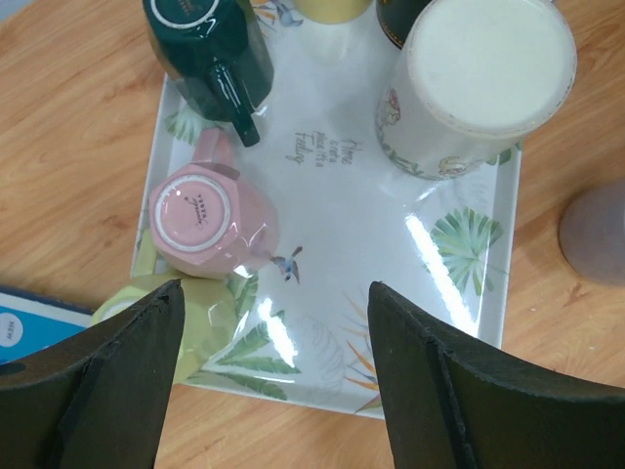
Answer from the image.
Question: With y measured upward from the image's bottom edge, is the y of the pink mug located at (212,214) less than the y of the yellow-green mug located at (209,327)?
Answer: no

Question: If the gripper moved left, as seen from its wrist camera, would that carry it toward the yellow-green mug located at (209,327)?
Answer: yes

Question: Suppose you tipped the photo onto its side so its top edge faced right. Which of the yellow-green mug located at (209,327) or the pink mug located at (212,214) would sit nearer the right edge?
Answer: the pink mug

